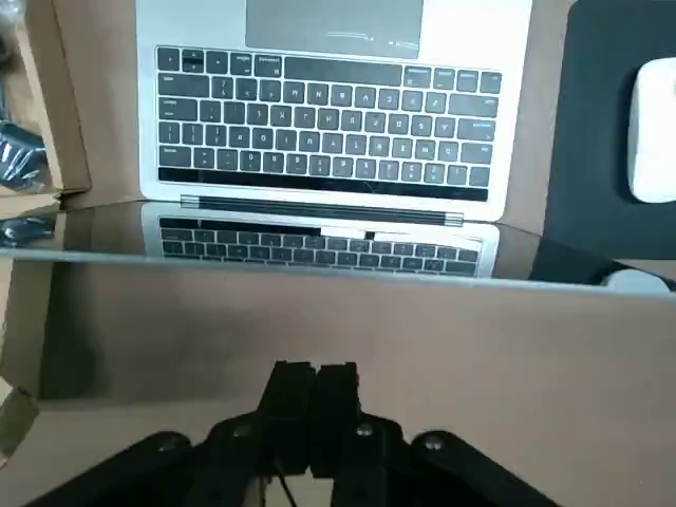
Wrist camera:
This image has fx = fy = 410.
Query: If x-coordinates increased from the right edge toward the left edge, would the white mouse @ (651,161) have a higher x-coordinate than the laptop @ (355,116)?
A. no
B. yes
Result: A. no
Query: Suppose the image is rotated so its left edge becomes the top edge. Would the laptop be below or above the white mouse?
A. below
B. above
Result: B. above
